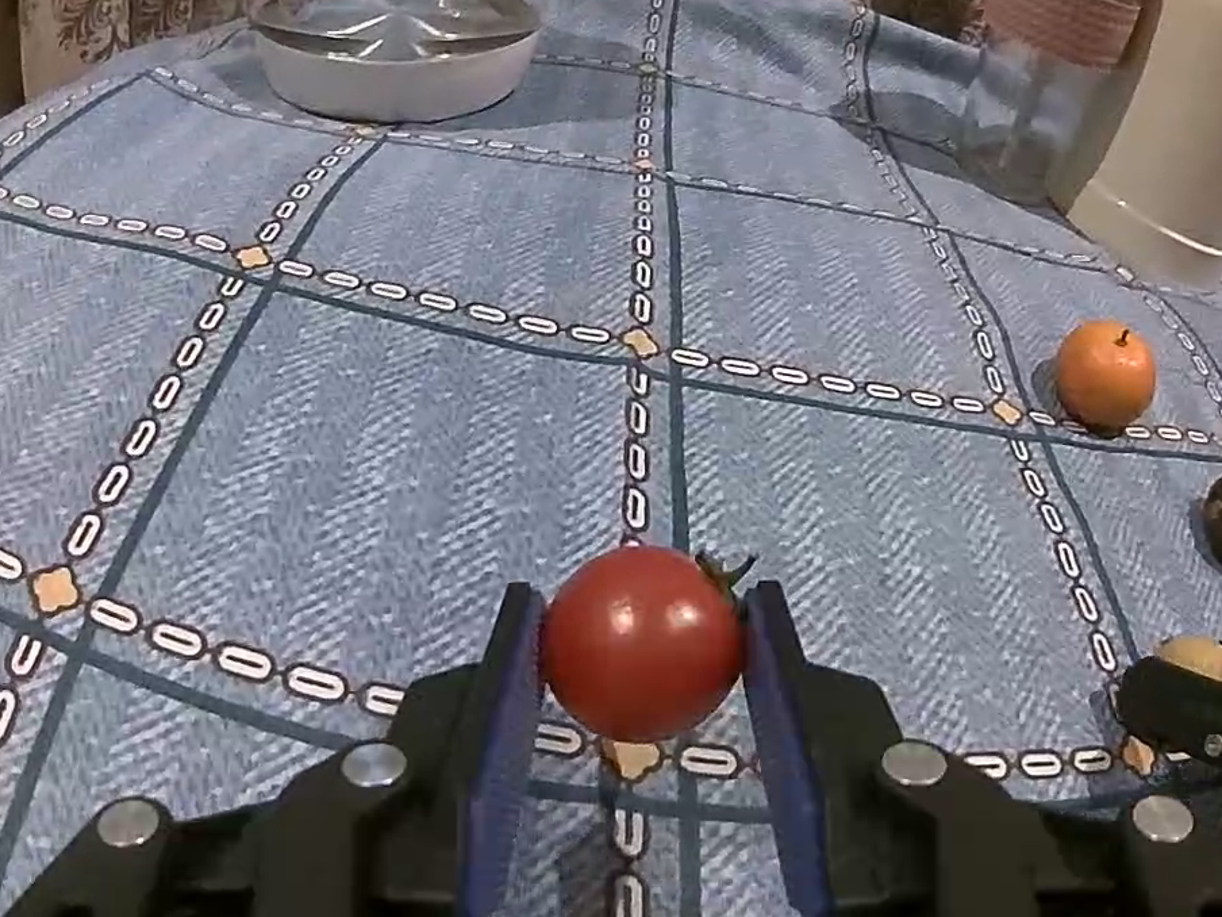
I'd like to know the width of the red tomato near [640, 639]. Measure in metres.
0.028 metres
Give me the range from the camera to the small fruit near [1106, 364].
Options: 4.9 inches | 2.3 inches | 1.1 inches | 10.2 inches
10.2 inches
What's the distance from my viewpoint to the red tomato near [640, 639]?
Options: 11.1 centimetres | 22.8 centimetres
11.1 centimetres
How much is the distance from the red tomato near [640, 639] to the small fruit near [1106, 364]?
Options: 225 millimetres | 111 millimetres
225 millimetres
